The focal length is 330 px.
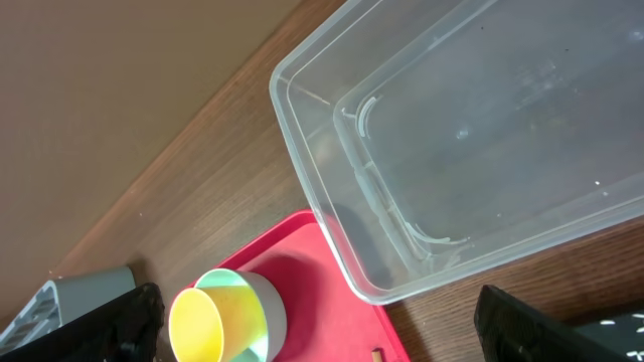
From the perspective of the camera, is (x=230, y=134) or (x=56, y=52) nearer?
(x=56, y=52)

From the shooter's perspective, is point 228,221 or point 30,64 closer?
point 30,64

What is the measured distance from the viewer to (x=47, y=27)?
27.8 centimetres

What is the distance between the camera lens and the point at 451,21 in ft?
0.891

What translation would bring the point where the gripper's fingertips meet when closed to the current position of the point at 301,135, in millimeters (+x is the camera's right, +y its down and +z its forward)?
(-13, -68, 146)

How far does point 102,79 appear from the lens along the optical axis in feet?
1.132

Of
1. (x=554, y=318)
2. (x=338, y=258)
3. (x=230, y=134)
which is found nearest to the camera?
(x=338, y=258)

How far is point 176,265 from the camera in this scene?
18.00 inches

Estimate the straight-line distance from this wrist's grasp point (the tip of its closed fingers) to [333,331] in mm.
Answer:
249

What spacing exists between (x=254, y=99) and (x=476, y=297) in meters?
0.313

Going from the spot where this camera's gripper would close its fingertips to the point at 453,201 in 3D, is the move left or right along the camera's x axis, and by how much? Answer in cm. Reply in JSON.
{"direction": "right", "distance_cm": 11.0}

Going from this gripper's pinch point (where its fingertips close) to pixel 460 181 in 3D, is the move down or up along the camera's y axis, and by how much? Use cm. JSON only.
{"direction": "up", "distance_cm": 3.4}

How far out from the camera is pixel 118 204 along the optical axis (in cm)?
55.0

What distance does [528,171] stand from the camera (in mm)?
240

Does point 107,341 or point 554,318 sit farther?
point 554,318

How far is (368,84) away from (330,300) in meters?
0.211

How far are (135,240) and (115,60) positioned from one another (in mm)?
299

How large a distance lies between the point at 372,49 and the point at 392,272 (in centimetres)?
19.2

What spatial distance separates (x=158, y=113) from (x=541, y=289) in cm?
44.9

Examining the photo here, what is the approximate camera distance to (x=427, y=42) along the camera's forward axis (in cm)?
28.2

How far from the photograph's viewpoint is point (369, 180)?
304mm

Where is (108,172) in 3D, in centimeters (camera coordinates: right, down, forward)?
(-31.5, -1.1, 48.5)

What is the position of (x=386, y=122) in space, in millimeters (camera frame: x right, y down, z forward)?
(63, -53, 301)

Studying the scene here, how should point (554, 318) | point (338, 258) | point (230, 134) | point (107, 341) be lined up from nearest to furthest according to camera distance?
point (107, 341) → point (338, 258) → point (554, 318) → point (230, 134)

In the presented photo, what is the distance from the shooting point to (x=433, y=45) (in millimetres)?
282

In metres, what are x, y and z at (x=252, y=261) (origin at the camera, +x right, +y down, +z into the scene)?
(-0.077, 0.095, 0.377)

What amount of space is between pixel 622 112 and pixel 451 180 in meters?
0.116
